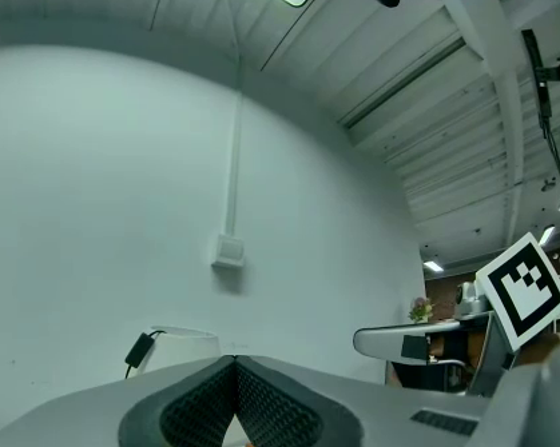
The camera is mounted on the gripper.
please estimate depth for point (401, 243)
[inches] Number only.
60.1
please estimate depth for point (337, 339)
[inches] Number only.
29.1
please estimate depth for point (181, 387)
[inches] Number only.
2.2
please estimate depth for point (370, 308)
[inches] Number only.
37.9
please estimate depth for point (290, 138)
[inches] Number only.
40.7
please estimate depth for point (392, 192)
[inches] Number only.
70.5
